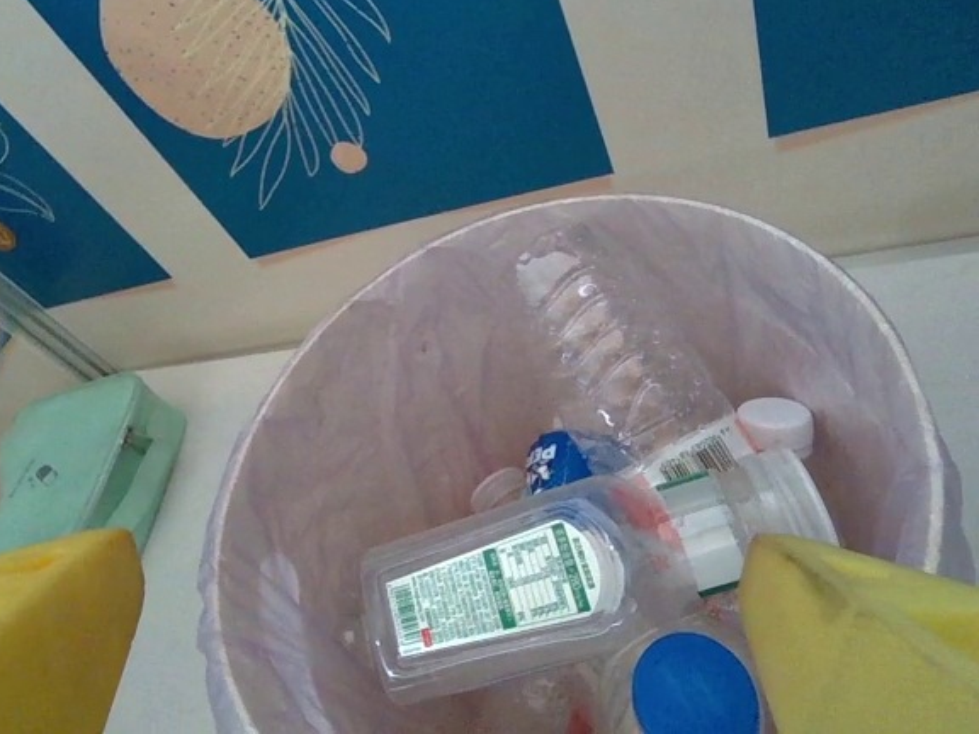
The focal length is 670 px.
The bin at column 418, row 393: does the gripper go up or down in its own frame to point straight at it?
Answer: Move the gripper down.
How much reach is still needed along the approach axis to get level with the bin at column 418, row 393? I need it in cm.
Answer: 25.1cm.
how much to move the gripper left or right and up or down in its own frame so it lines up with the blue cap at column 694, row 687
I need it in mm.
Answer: It's 63mm right and 82mm down.
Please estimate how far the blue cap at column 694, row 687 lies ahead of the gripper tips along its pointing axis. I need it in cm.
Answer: 3.8cm ahead.
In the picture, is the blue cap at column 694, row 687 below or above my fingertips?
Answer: The blue cap at column 694, row 687 appears below the fingertips in the picture.
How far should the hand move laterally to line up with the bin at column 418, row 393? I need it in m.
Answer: It's 0.011m left.
